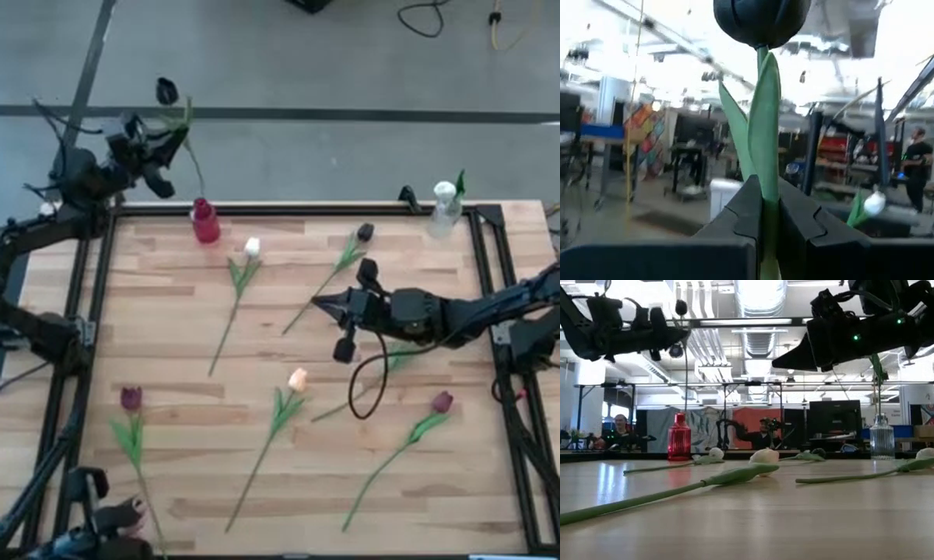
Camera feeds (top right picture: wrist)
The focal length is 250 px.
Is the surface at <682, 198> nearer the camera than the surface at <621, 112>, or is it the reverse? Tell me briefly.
Looks like the surface at <682, 198>.
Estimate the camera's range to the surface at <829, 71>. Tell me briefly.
459 centimetres, roughly.
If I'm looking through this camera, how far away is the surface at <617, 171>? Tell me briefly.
Around 431 centimetres.
